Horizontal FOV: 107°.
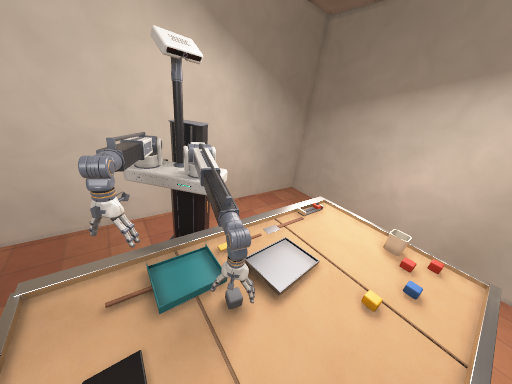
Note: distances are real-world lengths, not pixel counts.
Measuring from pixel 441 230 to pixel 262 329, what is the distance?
254.7cm

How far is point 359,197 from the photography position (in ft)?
9.249

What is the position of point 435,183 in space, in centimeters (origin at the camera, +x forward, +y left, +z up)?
(212.5, -199.2, 9.4)

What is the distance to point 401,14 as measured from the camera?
6.974 ft

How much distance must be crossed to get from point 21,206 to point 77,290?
68.40 inches

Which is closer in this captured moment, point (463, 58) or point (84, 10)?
point (84, 10)

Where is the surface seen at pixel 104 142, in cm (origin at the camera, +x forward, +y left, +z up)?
(183.3, 145.0, 47.4)

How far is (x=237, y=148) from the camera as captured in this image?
2745mm

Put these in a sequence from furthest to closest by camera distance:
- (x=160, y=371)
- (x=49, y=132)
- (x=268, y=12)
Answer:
1. (x=268, y=12)
2. (x=49, y=132)
3. (x=160, y=371)

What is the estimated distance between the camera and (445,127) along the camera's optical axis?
1.993 m

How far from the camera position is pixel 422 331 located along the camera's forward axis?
2.332 ft

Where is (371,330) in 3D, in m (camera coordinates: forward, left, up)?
(0.693, -0.418, -0.501)

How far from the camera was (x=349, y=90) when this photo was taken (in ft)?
8.829

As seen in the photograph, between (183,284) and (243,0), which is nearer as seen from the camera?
(183,284)

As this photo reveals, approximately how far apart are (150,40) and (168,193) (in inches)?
61.19

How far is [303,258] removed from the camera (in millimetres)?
967

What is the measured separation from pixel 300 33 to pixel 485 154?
2498 millimetres

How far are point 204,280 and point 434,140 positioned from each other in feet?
8.751

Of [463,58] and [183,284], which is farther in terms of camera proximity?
[463,58]

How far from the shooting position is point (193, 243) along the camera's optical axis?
37.92 inches

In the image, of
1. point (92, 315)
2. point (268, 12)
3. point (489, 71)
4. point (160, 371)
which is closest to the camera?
point (160, 371)

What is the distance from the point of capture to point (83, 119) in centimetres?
168.2

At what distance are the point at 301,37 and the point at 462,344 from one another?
3.289m
